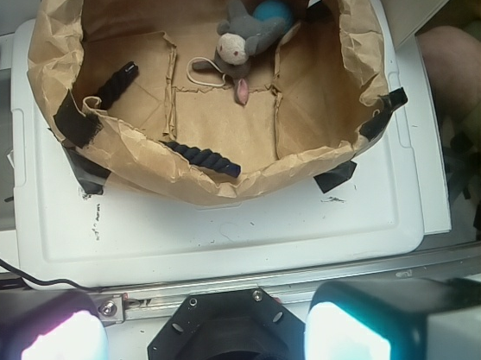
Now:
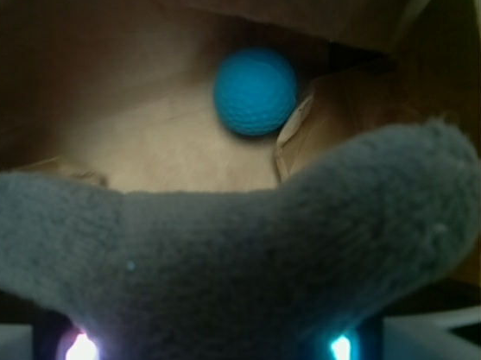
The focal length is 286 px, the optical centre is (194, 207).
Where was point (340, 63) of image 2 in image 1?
[311, 18]
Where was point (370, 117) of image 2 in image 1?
[324, 46]
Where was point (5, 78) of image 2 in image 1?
out of view
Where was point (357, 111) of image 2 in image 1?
[317, 43]
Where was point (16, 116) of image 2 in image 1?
[143, 12]
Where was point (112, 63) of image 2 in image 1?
out of view
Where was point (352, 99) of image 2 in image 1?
[315, 37]
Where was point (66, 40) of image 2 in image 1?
out of view
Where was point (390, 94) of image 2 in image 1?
[334, 33]
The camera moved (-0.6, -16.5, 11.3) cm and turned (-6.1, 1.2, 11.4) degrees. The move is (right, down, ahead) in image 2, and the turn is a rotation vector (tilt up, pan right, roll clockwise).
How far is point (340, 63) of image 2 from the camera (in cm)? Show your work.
Match in image 1: (311, 18)
Lens distortion: too large to triangulate
Estimated depth ≈ 14.4 cm
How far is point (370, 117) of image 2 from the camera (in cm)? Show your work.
Match in image 1: (324, 46)
Lens distortion: too large to triangulate
Estimated depth ≈ 14.7 cm
